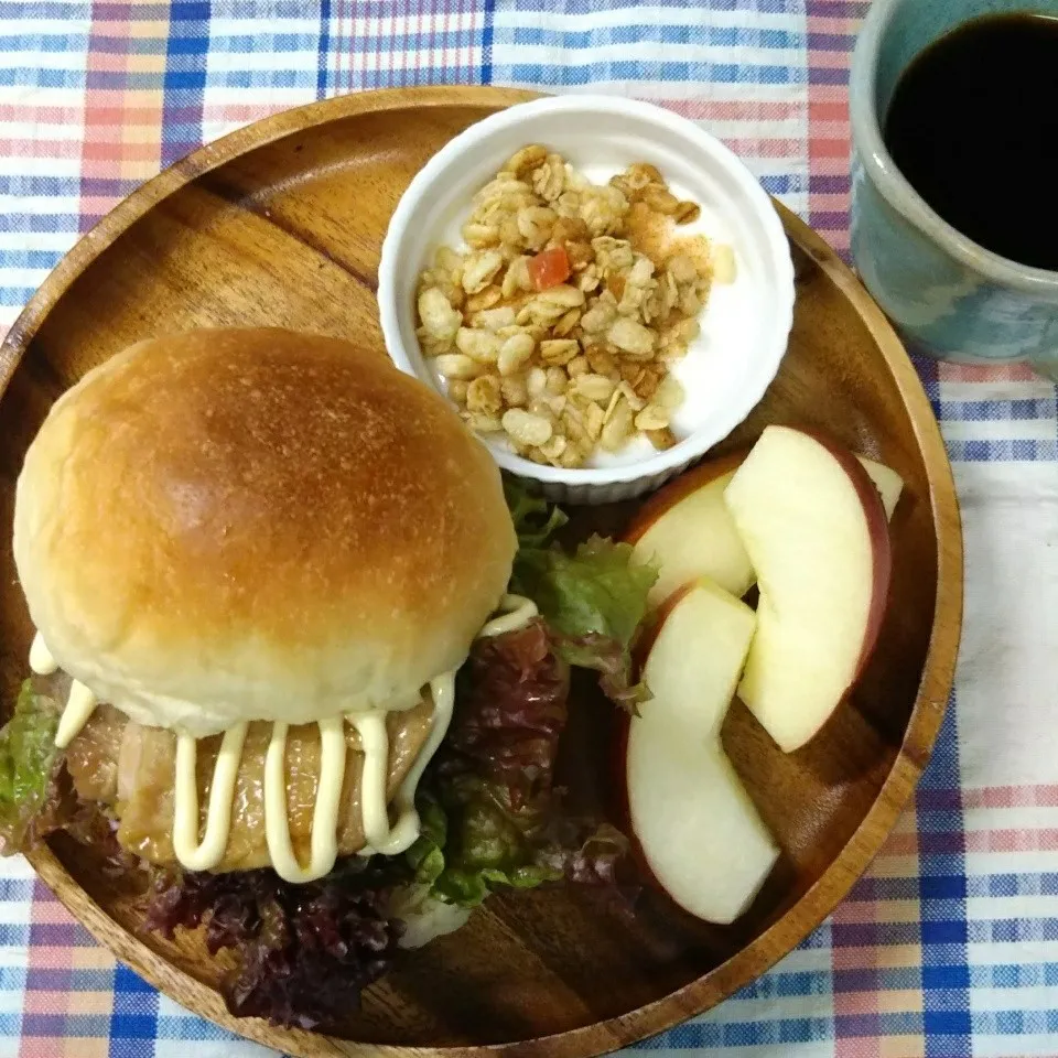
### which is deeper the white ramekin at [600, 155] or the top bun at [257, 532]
white ramekin

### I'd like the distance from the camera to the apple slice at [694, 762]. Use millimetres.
397

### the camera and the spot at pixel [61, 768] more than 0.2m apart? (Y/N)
Y

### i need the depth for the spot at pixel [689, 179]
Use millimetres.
412

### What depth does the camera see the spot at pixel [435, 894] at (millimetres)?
371

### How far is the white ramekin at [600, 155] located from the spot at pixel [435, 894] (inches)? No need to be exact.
7

